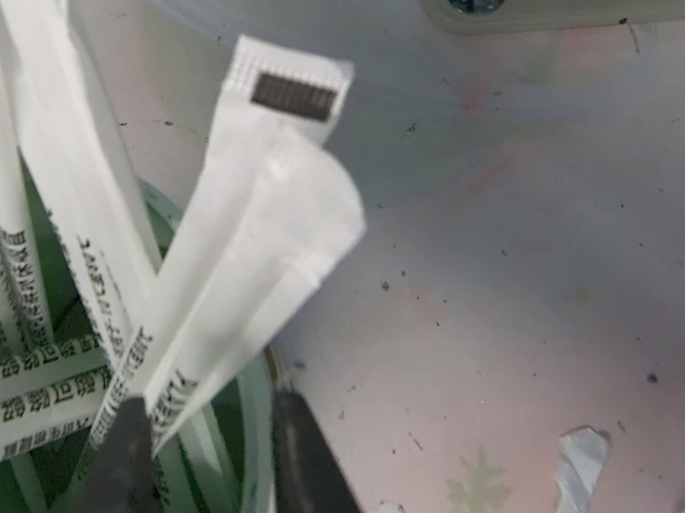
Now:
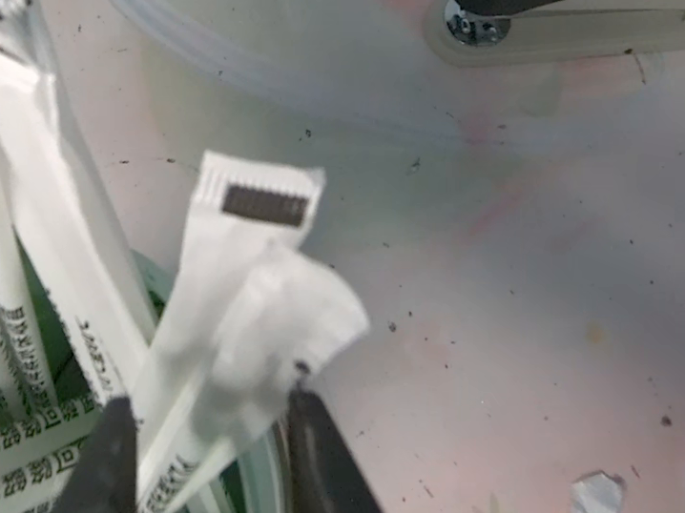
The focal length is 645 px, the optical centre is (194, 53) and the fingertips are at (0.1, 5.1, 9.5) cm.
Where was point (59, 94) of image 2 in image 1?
out of view
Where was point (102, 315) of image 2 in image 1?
[105, 229]
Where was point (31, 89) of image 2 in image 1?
out of view
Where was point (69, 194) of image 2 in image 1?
[75, 86]
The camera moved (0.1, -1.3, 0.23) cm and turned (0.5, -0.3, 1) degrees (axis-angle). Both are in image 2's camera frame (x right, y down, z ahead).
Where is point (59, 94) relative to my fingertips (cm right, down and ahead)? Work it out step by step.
Match in image 1: out of view, so can't triangulate
Estimated depth ≈ 8.4 cm
Right of the camera = (x − centre x) × depth ÷ focal length = (59 − 194) × 8.4 ÷ 645 = -1.8 cm
Down from the camera = (y − centre y) × depth ÷ focal length = (94 − 53) × 8.4 ÷ 645 = 0.5 cm
From the fingertips = (right, down, depth) − fingertips = (-1.8, 0.5, 8.4) − (0.1, 5.1, 9.5) = (-1.9, -4.6, -1.1) cm
Between the fingers? no
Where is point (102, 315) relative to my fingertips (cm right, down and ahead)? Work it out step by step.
Match in image 1: (105, 229)
Lens distortion: small, but non-square pixels can throw off triangulation
Estimated depth ≈ 12.0 cm
Right of the camera ≈ -1.7 cm
Down from the camera ≈ 4.5 cm
From the fingertips = (right, down, depth) − fingertips = (-1.7, 4.5, 12.0) − (0.1, 5.1, 9.5) = (-1.8, -0.6, 2.5) cm
Between the fingers? no
